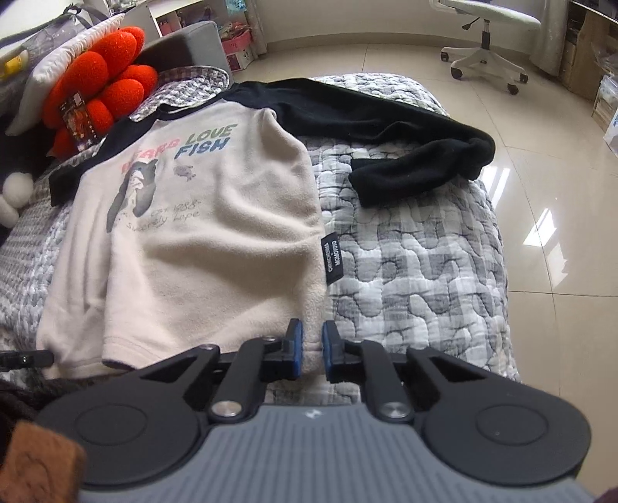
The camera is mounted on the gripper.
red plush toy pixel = (104, 89)
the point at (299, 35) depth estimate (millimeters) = 1697
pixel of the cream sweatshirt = (201, 232)
